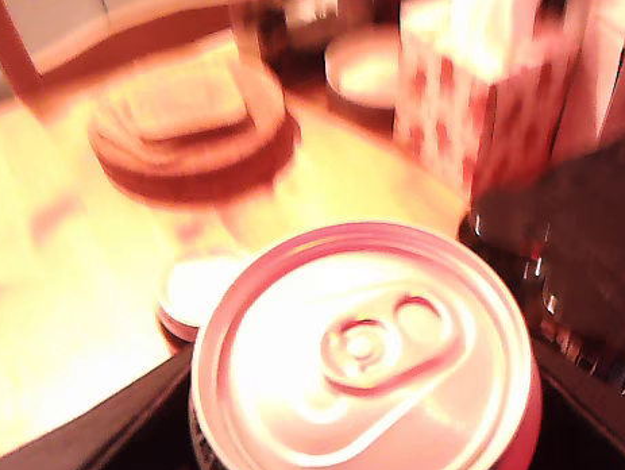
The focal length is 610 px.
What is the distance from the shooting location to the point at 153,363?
439 millimetres

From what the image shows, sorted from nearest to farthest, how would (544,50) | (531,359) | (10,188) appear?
(531,359) → (544,50) → (10,188)

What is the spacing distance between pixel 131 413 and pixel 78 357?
1.243 feet

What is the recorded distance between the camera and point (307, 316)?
0.105 m

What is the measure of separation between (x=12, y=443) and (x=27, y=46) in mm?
433

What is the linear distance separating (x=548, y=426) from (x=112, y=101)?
1.790 feet

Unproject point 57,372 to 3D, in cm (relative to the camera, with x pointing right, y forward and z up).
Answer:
(-17.6, 43.9, -9.5)

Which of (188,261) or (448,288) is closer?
(448,288)

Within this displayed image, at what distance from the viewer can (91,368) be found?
1.441 ft

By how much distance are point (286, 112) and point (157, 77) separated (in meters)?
0.127

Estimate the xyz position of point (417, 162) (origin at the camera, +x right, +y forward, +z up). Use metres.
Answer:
(0.099, 0.569, 0.068)

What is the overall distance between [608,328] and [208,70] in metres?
0.442

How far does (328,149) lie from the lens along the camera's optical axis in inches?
23.21

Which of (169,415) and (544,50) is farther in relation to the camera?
(544,50)

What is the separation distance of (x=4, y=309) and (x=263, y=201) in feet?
0.709

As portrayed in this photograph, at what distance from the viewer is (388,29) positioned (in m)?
0.684

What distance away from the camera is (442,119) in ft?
1.672

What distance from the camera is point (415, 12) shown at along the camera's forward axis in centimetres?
50.7

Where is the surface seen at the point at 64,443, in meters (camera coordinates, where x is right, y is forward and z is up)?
(-0.035, 0.089, -0.029)

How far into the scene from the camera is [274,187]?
21.94 inches

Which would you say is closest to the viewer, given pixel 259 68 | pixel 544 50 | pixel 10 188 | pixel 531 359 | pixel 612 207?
pixel 531 359

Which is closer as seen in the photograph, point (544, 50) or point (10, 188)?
point (544, 50)

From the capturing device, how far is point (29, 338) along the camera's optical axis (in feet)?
1.508
